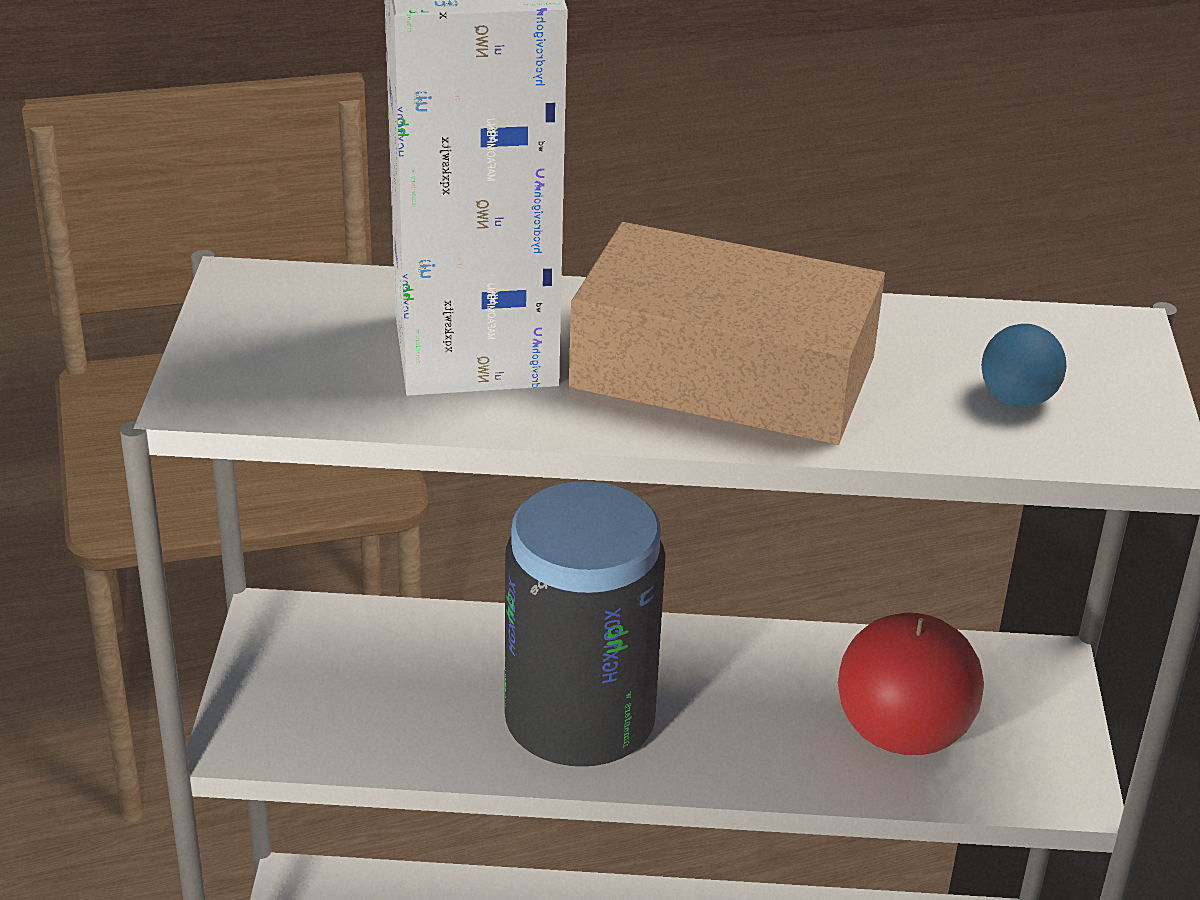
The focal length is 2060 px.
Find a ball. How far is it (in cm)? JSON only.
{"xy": [1023, 365], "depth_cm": 96.1}
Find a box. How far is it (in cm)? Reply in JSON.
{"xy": [726, 331], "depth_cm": 94.2}
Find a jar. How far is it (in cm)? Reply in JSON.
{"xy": [583, 623], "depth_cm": 103.4}
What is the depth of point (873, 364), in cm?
101.3
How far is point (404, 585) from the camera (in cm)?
259.0
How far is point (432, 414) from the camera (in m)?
0.968
